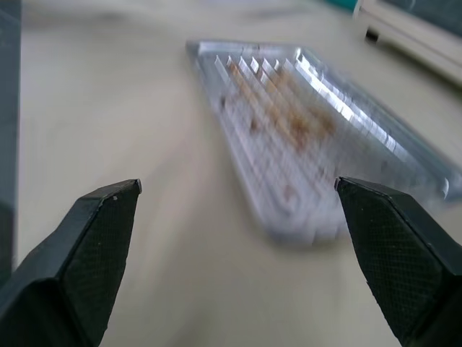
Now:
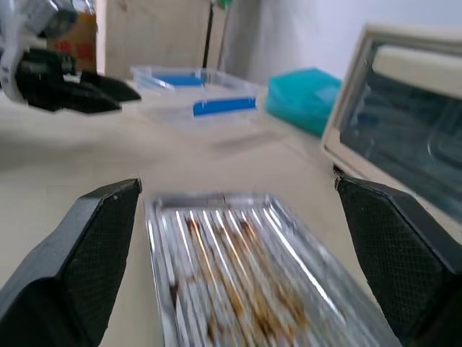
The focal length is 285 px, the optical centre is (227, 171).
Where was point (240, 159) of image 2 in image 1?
[272, 25]
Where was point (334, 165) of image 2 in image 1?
[368, 30]
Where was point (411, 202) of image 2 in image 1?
on the gripper
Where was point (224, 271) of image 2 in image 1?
[263, 95]
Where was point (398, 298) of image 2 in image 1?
on the gripper
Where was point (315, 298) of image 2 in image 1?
[342, 116]
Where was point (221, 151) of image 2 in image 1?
[253, 18]
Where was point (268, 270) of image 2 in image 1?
[301, 97]
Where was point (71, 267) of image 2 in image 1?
on the gripper
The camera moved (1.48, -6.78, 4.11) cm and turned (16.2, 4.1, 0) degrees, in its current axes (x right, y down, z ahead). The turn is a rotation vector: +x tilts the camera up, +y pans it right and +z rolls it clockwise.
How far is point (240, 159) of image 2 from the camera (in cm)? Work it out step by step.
In image 1: (272, 25)
Lens distortion: small
Without the rotation = (272, 25) rotated by (-16.2, -4.1, 0) degrees = (248, 117)
Disparity in y = 117 - 159 = -42 px
Pixels from centre = 117 - 171 = -54 px
Depth = (focal length * move down - pixels from centre * move ahead) / disparity = (285 * (-6.78) - (-54) * 4.11) / (-42) = (-1932.3 - (-221.94)) / (-42) = -1710.36 / (-42) = 40.7 cm
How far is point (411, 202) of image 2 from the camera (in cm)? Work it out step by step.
In image 1: it moves with the camera, so can't triangulate
Depth ≈ 7.2 cm
